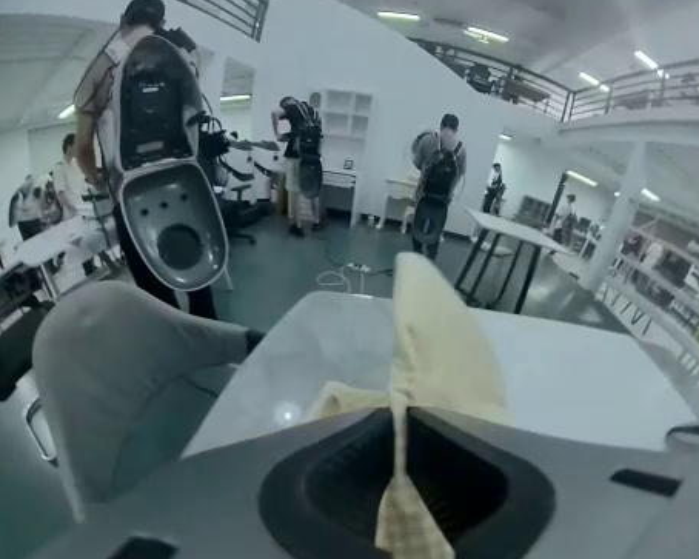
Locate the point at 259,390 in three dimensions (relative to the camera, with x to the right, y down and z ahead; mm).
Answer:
(-119, 139, 280)

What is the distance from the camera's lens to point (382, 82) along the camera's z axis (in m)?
2.744

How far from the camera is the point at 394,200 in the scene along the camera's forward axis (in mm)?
3412

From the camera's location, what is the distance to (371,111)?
9.664ft

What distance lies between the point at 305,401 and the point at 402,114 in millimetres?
3699

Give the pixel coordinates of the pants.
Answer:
[439,334]

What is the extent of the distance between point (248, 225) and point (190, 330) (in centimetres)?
289.2

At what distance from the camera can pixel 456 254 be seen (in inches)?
112.80

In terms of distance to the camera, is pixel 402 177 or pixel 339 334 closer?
pixel 339 334

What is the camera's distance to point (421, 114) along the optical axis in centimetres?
282.9

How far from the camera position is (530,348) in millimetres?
350

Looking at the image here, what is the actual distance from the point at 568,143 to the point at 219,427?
19.284 ft

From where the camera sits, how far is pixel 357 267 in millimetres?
2212

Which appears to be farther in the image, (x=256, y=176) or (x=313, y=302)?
(x=256, y=176)

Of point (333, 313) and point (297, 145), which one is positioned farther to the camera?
point (297, 145)

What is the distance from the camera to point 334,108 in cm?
302.4

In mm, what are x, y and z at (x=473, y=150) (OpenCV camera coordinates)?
(1748, -1964, 2886)

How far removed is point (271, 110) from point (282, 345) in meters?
4.261

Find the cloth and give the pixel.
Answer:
[408,544]
